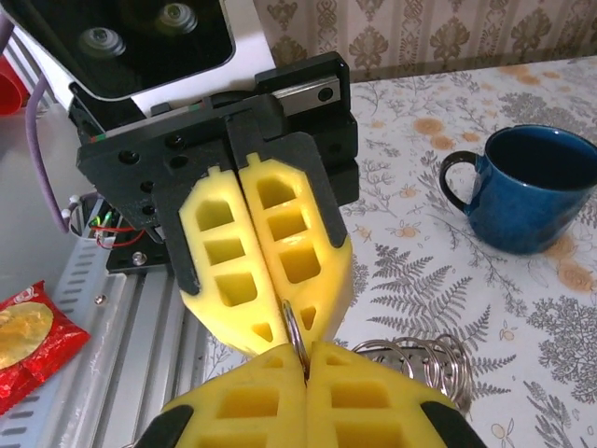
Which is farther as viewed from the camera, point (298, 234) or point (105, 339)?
point (105, 339)

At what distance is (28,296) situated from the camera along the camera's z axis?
322mm

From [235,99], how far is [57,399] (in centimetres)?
28.4

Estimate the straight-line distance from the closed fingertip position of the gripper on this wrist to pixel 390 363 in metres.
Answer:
0.20

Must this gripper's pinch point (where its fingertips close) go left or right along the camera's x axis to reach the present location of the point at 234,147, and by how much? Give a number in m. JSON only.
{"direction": "left", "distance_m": 0.023}

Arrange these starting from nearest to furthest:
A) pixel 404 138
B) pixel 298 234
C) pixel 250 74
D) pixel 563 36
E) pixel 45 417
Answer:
1. pixel 298 234
2. pixel 250 74
3. pixel 45 417
4. pixel 404 138
5. pixel 563 36

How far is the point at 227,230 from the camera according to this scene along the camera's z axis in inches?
4.25

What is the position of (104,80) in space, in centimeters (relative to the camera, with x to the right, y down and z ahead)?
(-5.4, -3.9, 10.0)

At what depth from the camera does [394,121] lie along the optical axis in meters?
0.50

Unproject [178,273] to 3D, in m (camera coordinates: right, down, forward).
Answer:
(-0.036, 0.015, 0.106)

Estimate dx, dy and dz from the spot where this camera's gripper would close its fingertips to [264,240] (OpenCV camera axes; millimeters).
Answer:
(-12, -31, 14)

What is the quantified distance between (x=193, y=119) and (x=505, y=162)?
1.029 ft

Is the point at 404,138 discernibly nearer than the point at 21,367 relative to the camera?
No

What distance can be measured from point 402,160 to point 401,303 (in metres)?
0.20

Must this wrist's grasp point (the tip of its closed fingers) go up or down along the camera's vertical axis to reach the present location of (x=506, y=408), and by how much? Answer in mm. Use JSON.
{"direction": "down", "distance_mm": 92}

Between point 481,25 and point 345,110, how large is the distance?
621 millimetres

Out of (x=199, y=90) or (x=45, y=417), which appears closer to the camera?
(x=199, y=90)

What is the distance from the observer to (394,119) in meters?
0.50

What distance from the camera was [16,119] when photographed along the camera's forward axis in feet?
1.98

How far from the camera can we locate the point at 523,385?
25.7cm

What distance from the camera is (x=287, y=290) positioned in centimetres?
10.3

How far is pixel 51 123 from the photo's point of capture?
57.3 centimetres

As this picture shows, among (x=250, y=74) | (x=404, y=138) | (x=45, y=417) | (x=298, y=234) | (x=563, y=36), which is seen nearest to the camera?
(x=298, y=234)

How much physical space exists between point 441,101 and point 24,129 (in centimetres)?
65.0

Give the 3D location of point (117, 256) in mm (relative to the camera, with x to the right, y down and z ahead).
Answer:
(-183, 32, 361)

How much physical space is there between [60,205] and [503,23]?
73.4 cm

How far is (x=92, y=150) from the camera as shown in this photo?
12.1cm
